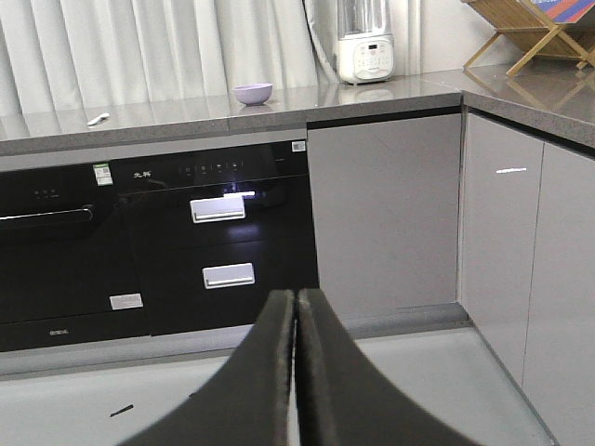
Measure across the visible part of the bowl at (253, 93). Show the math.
True size ~ 11.5 cm
Edges: (235, 96), (271, 92)
Size in the image = sqrt((271 - 235)**2 + (96 - 92)**2) = 36 px
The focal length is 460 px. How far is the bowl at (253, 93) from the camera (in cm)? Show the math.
Depth = focal length * true size / size in the image = 460 * 11.5 / 36 = 146.9 cm
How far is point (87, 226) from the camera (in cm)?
143.1
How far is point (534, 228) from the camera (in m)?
1.027
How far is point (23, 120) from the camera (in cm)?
170.4
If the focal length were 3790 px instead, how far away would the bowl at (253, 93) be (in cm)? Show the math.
Depth = focal length * true size / size in the image = 3790 * 11.5 / 36 = 1210.7 cm
